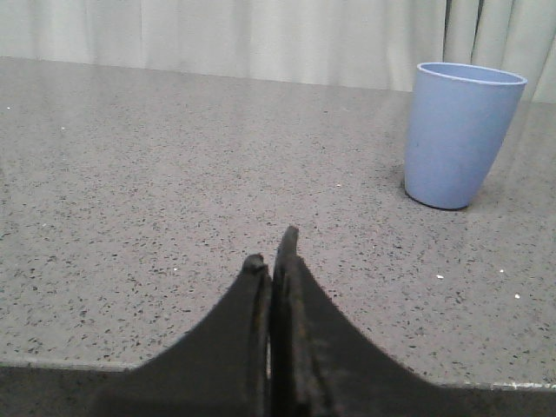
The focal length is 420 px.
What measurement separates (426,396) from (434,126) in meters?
0.287

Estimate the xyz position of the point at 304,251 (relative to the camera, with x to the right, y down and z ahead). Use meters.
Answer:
(0.017, 0.041, 0.278)

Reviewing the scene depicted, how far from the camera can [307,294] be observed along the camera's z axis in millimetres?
95

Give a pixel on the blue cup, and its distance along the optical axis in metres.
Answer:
[459,135], 0.314 metres

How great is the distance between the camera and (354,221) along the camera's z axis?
0.320 m

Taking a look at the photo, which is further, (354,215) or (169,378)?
(354,215)

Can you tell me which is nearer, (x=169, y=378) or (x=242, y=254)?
(x=169, y=378)

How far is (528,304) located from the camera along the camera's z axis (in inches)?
9.80

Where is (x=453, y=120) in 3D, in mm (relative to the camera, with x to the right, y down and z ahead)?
(126, -50, 310)

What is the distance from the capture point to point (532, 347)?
21.8cm

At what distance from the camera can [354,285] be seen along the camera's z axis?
0.822 ft

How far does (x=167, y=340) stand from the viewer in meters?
0.200

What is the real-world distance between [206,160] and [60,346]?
23.5 centimetres

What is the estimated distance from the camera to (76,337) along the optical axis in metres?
0.198

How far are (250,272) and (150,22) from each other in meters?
0.709

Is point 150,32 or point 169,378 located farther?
point 150,32

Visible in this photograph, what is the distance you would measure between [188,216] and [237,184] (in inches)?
2.64

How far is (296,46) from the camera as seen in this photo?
0.745 m
